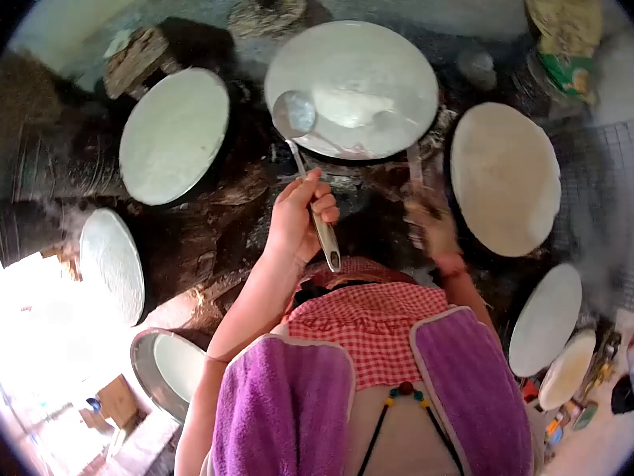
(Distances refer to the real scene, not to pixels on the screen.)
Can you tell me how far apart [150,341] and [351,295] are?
981 millimetres

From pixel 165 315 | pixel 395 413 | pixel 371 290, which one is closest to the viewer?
pixel 395 413

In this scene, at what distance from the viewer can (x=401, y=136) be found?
1.447 ft

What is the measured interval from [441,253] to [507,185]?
10.34 inches

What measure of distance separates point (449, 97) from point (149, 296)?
170.4 cm

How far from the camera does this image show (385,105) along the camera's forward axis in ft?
1.42

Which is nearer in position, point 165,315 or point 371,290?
point 371,290

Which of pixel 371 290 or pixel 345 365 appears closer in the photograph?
pixel 345 365

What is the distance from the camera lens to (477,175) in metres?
0.44

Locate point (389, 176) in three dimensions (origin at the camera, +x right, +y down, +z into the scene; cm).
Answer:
(28.9, -24.5, 92.8)

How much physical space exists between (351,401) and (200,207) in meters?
0.98

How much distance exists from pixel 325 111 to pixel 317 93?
46mm

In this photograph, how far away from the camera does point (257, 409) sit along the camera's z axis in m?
0.15

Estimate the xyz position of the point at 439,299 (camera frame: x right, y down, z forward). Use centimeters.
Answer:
(17.5, 8.9, 31.0)

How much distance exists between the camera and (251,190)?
33.34 inches

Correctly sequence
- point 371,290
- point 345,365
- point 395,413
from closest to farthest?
1. point 395,413
2. point 345,365
3. point 371,290

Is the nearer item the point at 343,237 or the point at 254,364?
the point at 254,364

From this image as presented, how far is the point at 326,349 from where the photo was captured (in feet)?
0.71

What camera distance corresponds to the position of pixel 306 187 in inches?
12.08

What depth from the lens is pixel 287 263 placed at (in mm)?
291

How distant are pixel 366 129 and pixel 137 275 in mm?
684

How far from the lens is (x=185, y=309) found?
4.718ft

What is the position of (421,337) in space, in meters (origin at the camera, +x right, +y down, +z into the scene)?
(0.115, 0.110, 0.235)
